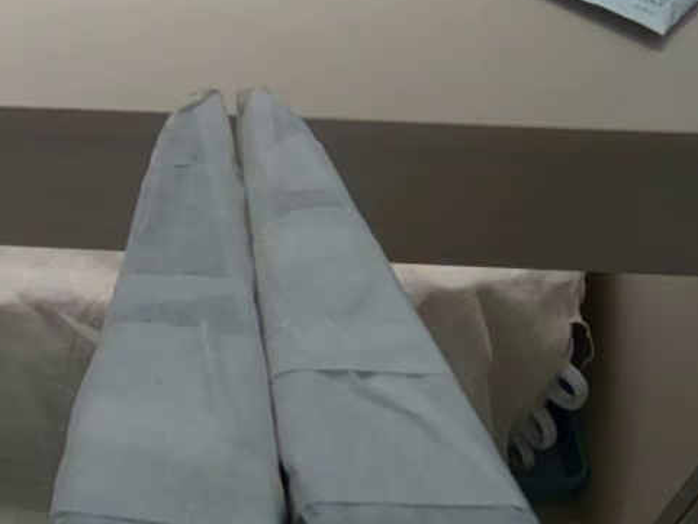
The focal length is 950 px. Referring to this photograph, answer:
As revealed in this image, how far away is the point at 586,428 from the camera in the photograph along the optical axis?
2.769 feet

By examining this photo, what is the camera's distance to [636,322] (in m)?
0.773

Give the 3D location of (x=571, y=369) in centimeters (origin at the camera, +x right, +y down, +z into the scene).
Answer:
(16.5, 8.1, 79.6)

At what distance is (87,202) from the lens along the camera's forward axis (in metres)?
0.438

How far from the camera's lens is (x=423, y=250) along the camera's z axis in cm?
48.3

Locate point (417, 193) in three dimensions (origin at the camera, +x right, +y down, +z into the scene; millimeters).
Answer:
(28, -32, 449)

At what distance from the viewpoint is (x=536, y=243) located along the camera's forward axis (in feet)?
1.593

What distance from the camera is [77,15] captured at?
0.439m

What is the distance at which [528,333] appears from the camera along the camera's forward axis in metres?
0.761

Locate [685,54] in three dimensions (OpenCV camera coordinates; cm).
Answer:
(15.1, -9.7, 47.0)

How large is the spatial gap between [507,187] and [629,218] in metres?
0.064

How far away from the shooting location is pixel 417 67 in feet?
1.445

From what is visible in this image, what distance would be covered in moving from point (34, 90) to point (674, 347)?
19.45 inches

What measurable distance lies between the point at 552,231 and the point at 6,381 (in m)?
0.461

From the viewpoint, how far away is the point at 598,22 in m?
0.480

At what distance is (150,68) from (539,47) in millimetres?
183
